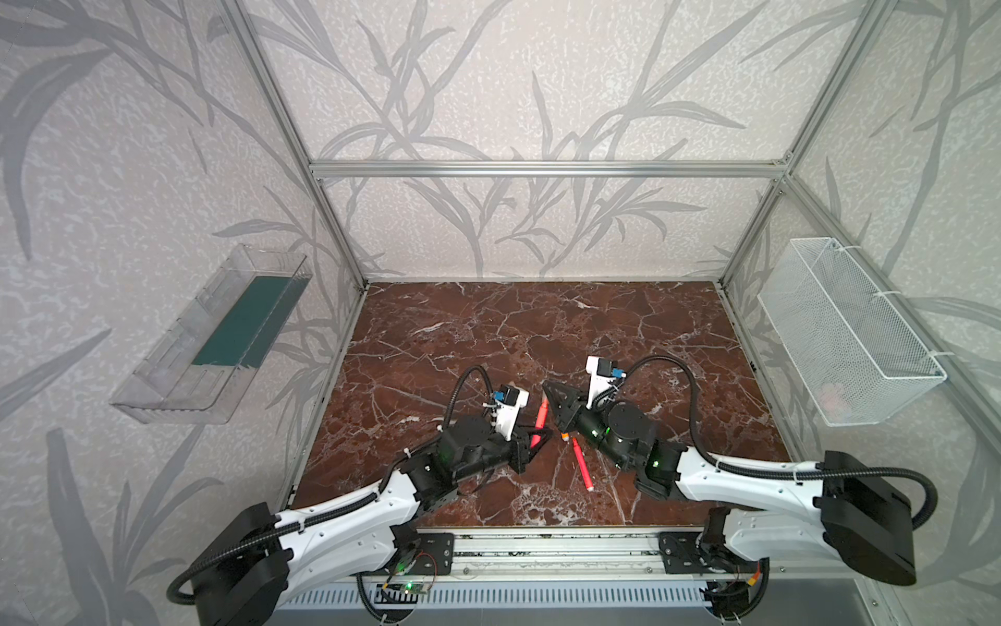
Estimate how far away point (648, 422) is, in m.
0.572
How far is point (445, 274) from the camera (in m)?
1.265
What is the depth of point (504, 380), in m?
1.010
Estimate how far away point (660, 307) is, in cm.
117.6
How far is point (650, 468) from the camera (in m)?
0.603
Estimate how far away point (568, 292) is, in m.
1.213
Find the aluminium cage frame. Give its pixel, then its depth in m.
(357, 273), 1.226 m
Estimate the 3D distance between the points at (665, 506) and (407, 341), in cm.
76.4
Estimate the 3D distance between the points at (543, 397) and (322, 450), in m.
0.550
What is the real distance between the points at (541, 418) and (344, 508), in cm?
36.2
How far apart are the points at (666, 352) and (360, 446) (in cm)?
82.0
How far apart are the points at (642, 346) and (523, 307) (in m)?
0.365
